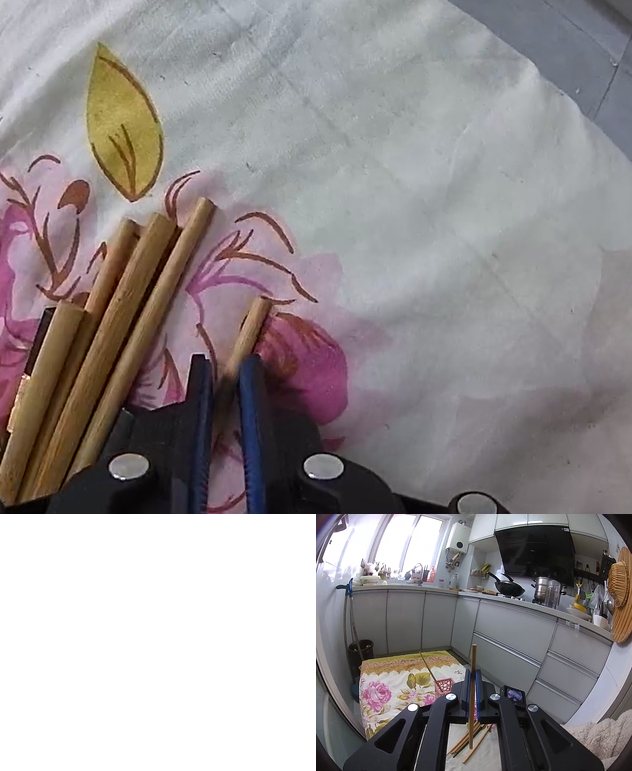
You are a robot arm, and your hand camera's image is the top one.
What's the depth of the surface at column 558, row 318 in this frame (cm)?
12.4 centimetres
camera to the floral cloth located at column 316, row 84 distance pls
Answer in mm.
135 millimetres
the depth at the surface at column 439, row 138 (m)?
0.132 metres
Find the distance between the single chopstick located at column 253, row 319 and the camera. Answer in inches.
4.9 inches
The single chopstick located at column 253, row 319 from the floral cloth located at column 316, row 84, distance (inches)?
2.7 inches
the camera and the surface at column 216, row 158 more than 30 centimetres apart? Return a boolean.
false
